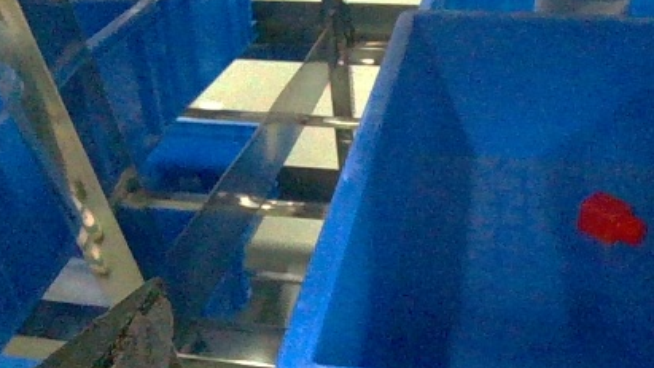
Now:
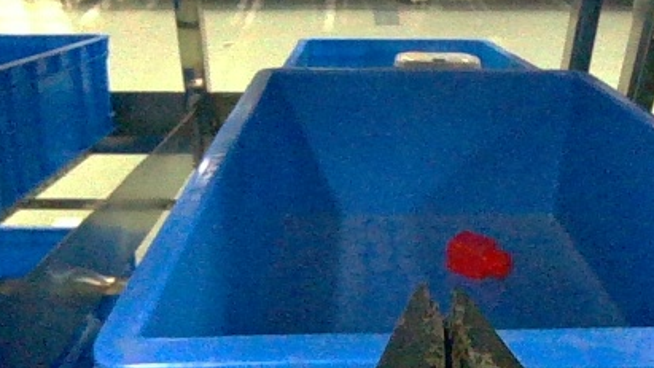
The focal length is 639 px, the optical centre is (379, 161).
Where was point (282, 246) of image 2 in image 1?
[416, 187]
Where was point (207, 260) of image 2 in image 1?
[360, 253]
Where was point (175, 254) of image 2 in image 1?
[337, 265]
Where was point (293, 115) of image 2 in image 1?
[433, 59]
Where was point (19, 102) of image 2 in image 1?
[176, 27]
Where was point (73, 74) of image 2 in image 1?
out of view
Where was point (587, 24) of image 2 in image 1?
out of view
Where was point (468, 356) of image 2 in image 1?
on the gripper
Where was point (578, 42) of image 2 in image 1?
out of view
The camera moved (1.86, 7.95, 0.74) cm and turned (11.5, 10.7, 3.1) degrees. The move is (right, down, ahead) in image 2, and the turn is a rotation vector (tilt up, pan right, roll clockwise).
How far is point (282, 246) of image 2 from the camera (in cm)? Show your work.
Match in image 1: (416, 187)
Lens distortion: small
Without the rotation = (416, 187) rotated by (-11.5, -10.7, -3.1) degrees = (300, 320)
Shift in y = 320 - 246 = 74 px
Pixels from centre = 320 - 161 = 159 px
Depth = (focal length × move down - pixels from centre × move ahead) / shift = (639 × 7.95 - 159 × 0.74) / 74 = (5080.05 - 117.66) / 74 = 4962.39 / 74 = 67.1 cm
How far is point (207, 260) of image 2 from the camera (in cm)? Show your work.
Match in image 1: (360, 253)
Lens distortion: small
Without the rotation = (360, 253) rotated by (-11.5, -10.7, -3.1) degrees = (243, 398)
Shift in y = 398 - 260 = 138 px
Pixels from centre = 398 - 161 = 237 px
Depth = (focal length × move down - pixels from centre × move ahead) / shift = (639 × 7.95 - 237 × 0.74) / 138 = (5080.05 - 175.38) / 138 = 4904.67 / 138 = 35.5 cm
